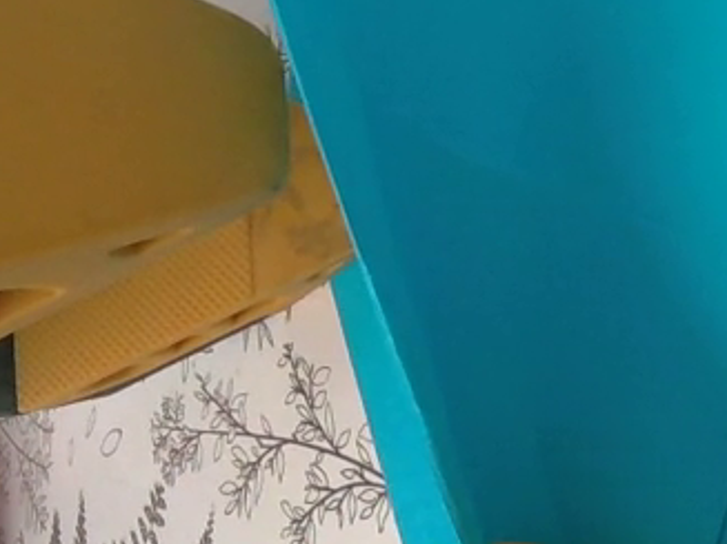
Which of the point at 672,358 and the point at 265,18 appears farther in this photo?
the point at 265,18

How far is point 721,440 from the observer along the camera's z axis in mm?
79

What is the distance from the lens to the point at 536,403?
0.09 m

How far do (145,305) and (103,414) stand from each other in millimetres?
93

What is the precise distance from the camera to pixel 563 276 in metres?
0.09

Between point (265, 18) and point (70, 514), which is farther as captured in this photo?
point (70, 514)

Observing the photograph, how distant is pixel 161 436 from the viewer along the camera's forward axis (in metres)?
0.18

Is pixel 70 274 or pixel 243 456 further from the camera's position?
pixel 243 456

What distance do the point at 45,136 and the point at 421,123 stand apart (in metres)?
0.04

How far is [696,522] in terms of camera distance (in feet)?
0.27

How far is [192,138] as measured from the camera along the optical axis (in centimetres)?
7.8

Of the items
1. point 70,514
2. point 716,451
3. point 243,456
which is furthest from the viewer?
point 70,514

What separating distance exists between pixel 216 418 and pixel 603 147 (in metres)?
0.10

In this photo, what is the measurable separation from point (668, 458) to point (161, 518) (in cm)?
12.6

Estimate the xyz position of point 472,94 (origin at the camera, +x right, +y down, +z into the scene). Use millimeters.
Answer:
(11, -18, 90)

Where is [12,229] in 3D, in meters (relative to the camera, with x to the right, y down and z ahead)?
(-0.026, -0.003, 0.068)

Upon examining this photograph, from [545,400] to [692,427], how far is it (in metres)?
0.02

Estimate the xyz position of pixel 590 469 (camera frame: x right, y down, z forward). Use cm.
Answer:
(2.3, 2.1, 8.9)

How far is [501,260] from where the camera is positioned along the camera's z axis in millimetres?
91

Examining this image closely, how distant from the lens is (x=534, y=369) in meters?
0.09

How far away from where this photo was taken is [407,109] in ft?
0.29

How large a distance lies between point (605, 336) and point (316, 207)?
0.05m

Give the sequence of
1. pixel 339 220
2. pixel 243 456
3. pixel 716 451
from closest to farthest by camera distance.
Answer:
1. pixel 716 451
2. pixel 339 220
3. pixel 243 456
